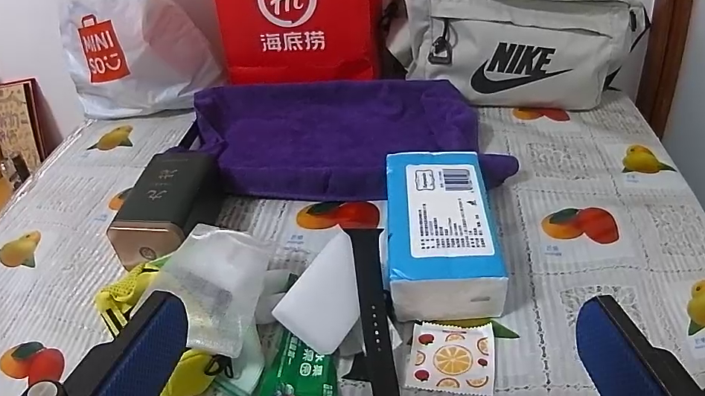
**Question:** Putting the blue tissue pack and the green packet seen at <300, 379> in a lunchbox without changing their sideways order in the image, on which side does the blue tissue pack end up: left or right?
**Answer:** right

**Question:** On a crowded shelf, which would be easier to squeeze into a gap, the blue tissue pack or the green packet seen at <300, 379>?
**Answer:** the green packet

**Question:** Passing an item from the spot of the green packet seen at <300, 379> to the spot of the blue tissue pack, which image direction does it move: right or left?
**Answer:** right

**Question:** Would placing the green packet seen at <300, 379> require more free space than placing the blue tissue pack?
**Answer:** no

